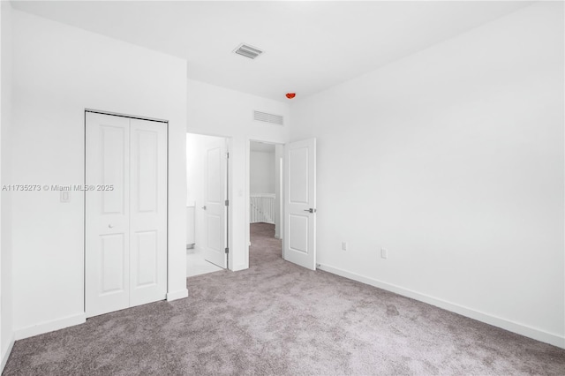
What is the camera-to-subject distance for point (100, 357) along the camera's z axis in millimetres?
2070

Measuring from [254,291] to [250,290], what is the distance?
0.07 m

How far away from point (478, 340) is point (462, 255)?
0.80 m

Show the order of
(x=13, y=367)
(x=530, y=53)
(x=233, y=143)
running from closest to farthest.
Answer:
(x=13, y=367), (x=530, y=53), (x=233, y=143)

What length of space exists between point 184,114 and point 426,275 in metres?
3.48

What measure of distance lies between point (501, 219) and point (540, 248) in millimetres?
355

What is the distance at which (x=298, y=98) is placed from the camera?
4.74 m

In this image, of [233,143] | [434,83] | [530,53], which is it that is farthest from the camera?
[233,143]

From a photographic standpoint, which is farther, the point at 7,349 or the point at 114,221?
the point at 114,221

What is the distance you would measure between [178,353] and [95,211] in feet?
5.39

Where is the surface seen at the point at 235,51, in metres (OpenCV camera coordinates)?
(-0.55, -1.60, 3.12)

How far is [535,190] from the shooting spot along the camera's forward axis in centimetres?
236

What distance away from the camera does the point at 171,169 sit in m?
3.19

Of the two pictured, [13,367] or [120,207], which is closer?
[13,367]

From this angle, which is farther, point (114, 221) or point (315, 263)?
point (315, 263)

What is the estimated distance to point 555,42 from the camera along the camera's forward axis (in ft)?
7.43

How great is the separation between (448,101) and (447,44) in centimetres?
62

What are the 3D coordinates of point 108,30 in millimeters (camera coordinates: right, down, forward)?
(-1759, -1590, 2688)

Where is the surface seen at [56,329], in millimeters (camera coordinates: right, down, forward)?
(-2092, 1309, 2461)

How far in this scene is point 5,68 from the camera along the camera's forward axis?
2150mm

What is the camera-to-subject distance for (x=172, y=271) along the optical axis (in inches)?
125

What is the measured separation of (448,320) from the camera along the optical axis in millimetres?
2664

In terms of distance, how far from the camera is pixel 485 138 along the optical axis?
8.69ft
